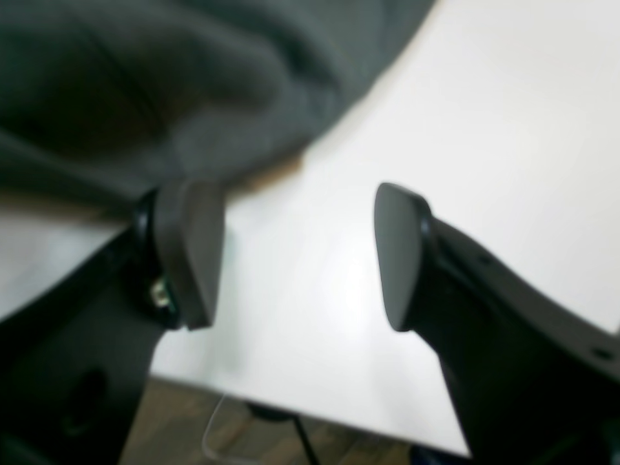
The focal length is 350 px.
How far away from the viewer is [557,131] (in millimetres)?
170

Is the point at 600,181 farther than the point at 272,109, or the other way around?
the point at 600,181

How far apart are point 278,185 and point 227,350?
70 mm

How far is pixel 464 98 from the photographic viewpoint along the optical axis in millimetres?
152

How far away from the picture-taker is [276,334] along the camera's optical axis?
0.486ft

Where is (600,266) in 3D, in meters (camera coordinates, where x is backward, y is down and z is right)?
(-0.199, 0.019, 0.160)

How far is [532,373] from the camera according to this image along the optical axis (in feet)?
0.19

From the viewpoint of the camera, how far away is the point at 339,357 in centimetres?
16.0

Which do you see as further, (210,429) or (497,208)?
(210,429)

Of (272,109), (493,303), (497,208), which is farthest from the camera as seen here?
(497,208)

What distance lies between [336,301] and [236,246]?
50 millimetres

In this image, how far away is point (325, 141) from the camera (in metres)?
0.14

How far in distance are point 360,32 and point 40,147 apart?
11.6cm

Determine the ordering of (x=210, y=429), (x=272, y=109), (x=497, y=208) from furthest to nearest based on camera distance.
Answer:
1. (x=210, y=429)
2. (x=497, y=208)
3. (x=272, y=109)

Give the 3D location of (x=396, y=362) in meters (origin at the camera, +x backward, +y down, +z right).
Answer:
(-0.170, 0.062, 0.041)

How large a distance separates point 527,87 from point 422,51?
0.181 ft

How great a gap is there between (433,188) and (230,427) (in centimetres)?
102.9

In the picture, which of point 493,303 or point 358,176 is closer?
point 493,303

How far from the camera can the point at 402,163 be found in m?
0.15

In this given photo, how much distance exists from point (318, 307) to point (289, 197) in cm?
4.9

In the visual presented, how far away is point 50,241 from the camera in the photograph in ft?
0.37

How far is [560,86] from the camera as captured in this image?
0.17 m

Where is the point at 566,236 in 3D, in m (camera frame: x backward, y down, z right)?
(-0.186, 0.002, 0.132)
